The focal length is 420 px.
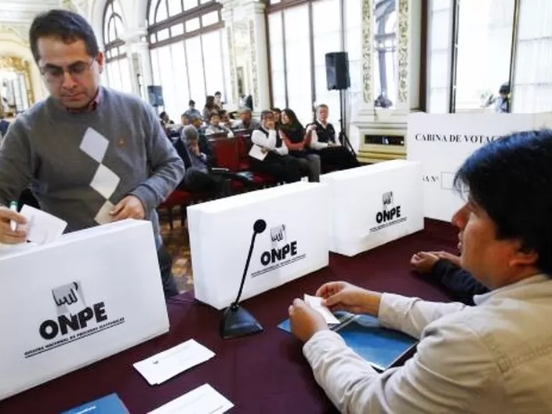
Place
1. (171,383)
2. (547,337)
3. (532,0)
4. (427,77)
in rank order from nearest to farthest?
(547,337)
(171,383)
(532,0)
(427,77)

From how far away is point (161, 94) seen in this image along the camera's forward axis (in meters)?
10.4

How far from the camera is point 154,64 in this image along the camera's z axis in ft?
36.2

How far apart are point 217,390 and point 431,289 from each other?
2.03 ft

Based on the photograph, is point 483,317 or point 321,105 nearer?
point 483,317

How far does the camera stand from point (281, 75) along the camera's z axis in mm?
7582

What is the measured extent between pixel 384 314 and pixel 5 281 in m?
0.74

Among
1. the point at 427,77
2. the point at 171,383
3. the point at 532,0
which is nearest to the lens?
the point at 171,383

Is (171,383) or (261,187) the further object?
(261,187)

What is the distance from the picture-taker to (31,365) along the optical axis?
2.59 feet

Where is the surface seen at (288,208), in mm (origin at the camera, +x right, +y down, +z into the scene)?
(31, 5, 1111)

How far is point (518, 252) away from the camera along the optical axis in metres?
0.58

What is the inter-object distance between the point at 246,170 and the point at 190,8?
5.95 meters

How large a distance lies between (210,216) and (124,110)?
52cm

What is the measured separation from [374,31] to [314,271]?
5.32 m

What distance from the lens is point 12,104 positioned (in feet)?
45.7

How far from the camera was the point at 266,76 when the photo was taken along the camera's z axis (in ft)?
25.3

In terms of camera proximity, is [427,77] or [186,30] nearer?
[427,77]

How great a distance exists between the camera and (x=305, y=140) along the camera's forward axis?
5561mm

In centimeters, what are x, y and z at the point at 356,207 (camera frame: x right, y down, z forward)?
(24, 0, 130)

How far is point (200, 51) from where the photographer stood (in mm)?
9355

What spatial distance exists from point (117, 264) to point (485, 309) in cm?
67

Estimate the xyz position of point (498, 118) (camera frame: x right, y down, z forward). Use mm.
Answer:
(722, -287, 1396)
